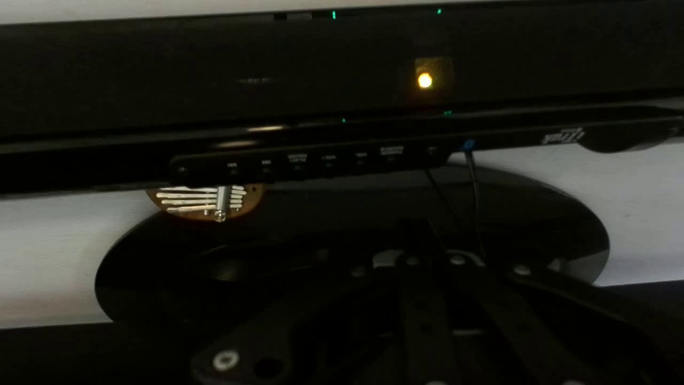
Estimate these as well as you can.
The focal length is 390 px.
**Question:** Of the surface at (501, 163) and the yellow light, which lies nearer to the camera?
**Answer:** yellow light

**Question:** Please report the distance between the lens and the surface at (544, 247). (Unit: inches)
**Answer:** 12.1

